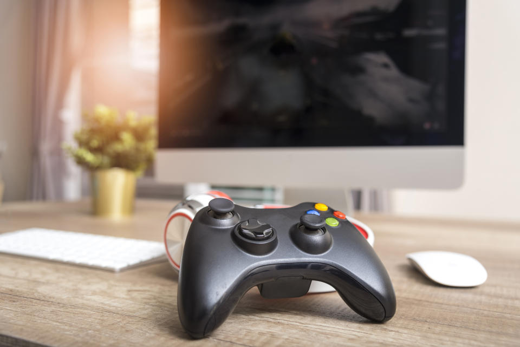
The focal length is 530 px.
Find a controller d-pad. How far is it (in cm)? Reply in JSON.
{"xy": [255, 229], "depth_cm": 39.4}
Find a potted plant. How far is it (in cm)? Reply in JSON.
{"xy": [114, 157], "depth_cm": 95.9}
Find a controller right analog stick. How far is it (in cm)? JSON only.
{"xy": [311, 235], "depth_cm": 40.0}
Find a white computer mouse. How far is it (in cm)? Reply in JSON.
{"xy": [449, 268], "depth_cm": 49.9}
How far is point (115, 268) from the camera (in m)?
0.512
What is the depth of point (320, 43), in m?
0.831
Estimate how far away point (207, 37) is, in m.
0.918
